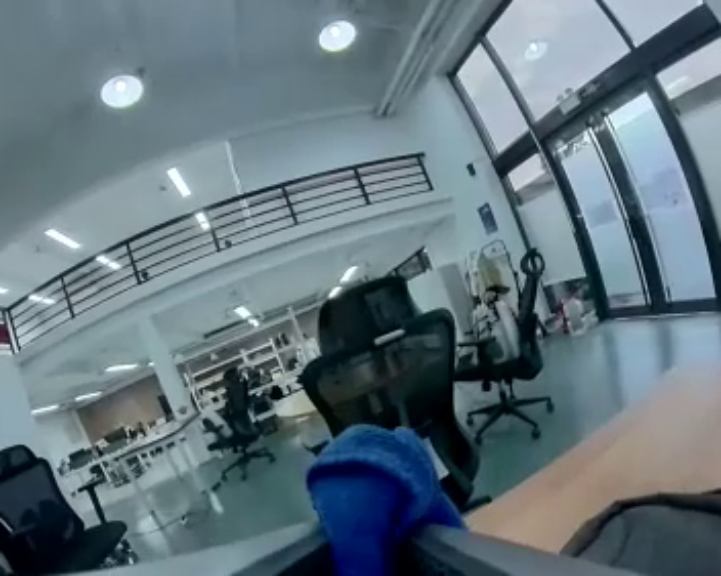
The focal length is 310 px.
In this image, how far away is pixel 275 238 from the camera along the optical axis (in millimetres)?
4730

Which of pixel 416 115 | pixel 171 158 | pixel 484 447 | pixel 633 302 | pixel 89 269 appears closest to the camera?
pixel 484 447

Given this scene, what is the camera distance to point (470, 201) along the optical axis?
17.074 ft

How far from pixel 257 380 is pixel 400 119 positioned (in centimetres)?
557.8

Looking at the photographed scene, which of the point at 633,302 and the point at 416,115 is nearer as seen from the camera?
the point at 633,302

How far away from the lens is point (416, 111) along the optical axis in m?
5.720

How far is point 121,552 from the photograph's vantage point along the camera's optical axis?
5.333ft

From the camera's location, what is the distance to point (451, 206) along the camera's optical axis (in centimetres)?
567.4

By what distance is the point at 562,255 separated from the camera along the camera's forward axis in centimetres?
406.6

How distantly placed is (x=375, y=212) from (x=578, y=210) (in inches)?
118.21

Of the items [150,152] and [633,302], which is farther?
[150,152]

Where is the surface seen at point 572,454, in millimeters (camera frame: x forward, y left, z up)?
(368, -330, -236)

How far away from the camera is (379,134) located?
5.937 metres

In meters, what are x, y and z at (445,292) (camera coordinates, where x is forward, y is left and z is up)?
(5.703, -1.575, -0.044)

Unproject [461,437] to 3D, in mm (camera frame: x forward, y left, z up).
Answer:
(995, -375, -529)

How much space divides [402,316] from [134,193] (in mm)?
6318

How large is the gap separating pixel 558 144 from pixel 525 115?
63.8 centimetres

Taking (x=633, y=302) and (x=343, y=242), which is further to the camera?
(x=343, y=242)

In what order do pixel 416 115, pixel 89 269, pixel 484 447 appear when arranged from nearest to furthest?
1. pixel 484 447
2. pixel 89 269
3. pixel 416 115

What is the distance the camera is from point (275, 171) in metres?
5.368

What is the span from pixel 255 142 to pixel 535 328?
215.20 inches

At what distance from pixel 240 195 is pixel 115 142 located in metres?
2.330

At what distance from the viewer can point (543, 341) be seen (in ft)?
12.185
